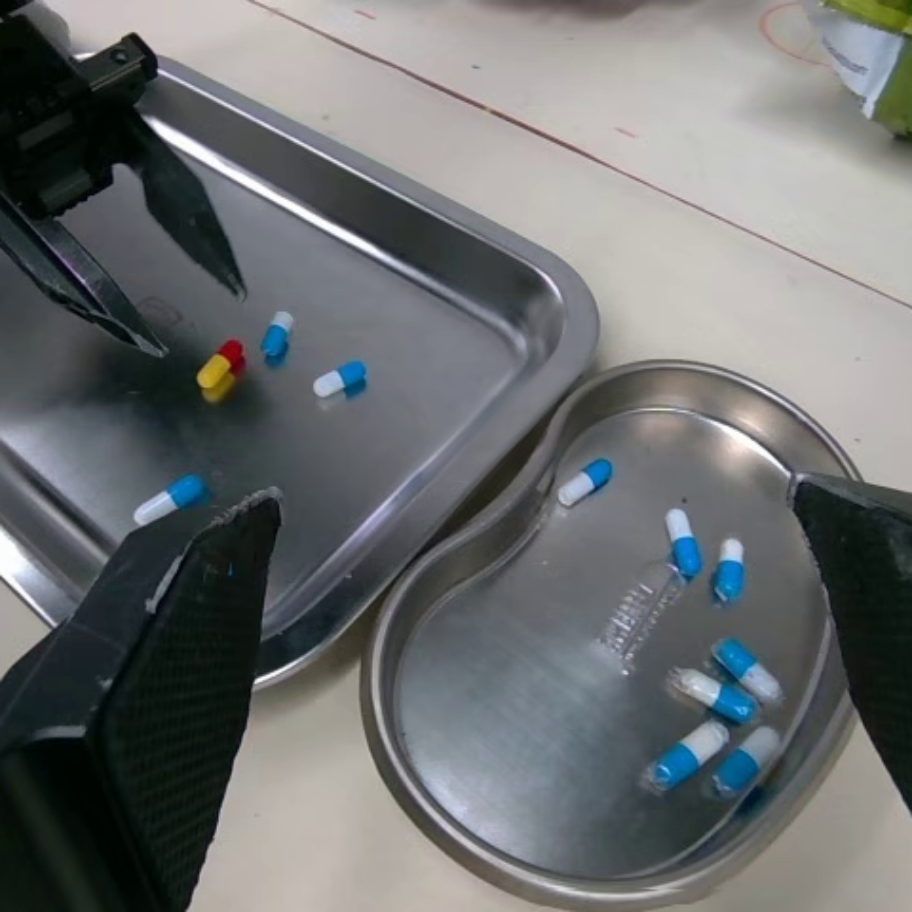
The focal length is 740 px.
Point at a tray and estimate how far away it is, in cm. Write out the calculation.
Location: (512, 732)
Edges: (491, 507), (803, 799)
Span in pixels = √((803 − 491)² + (799 − 507)²) = 427 px
Real span ≈ 11.0 cm
Depth = focal length × real span ÷ span in pixels = 740 × 11.0 ÷ 427 = 19.1 cm
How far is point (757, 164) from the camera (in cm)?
36.3
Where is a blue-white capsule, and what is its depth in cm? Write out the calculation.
Location: (757, 751)
Edges: (716, 791), (778, 734)
Span in pixels = √((778 − 716)² + (791 − 734)²) = 84 px
Real span ≈ 2.3 cm
Depth = focal length × real span ÷ span in pixels = 740 × 2.3 ÷ 84 = 20.3 cm
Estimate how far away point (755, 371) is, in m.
0.28
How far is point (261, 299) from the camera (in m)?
0.30
